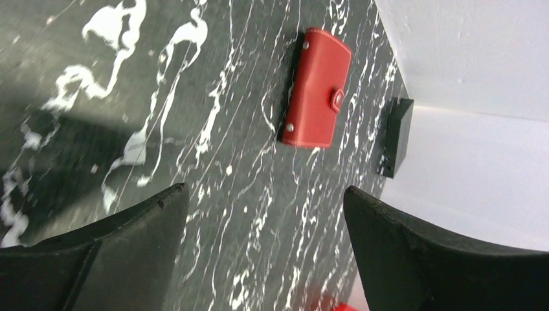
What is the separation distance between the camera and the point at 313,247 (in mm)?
413

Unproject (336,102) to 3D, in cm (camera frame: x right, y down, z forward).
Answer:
(6.7, -5.6, 27.8)

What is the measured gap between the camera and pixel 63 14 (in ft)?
0.370

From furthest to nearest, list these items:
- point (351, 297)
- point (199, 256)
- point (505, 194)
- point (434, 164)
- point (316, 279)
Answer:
point (351, 297)
point (434, 164)
point (505, 194)
point (316, 279)
point (199, 256)

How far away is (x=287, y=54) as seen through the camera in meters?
0.243

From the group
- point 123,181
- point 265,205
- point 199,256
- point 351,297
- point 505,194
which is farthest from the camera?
point 351,297

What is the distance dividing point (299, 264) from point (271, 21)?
0.305 m

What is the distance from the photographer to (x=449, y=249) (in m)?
0.066

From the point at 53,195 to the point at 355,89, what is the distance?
0.364 meters

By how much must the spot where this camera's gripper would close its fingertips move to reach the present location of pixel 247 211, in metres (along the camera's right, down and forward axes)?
(-0.017, 0.030, 0.104)

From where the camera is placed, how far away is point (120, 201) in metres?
0.153

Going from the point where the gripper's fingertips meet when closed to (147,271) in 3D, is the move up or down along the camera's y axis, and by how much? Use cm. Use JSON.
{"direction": "down", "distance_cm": 2.3}

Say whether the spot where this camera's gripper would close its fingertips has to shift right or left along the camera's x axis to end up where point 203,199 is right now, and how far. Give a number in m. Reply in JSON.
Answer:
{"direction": "left", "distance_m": 0.046}

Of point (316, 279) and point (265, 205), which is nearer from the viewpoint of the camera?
point (265, 205)

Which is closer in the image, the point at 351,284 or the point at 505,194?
the point at 505,194

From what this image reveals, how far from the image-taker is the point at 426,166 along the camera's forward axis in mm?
701

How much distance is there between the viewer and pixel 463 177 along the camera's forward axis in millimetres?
656

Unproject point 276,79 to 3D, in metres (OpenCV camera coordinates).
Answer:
(0.006, -0.067, 0.239)

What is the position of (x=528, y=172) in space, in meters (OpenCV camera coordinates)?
(0.559, 0.030, 0.596)

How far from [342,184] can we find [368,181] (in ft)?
0.494

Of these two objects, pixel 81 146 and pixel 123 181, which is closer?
pixel 81 146

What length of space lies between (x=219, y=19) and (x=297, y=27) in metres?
0.093

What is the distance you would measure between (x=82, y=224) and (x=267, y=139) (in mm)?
153

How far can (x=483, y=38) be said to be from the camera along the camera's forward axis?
389 millimetres

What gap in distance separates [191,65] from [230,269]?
7.10 inches

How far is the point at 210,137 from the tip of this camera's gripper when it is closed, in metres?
0.068

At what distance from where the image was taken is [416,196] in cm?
70.2
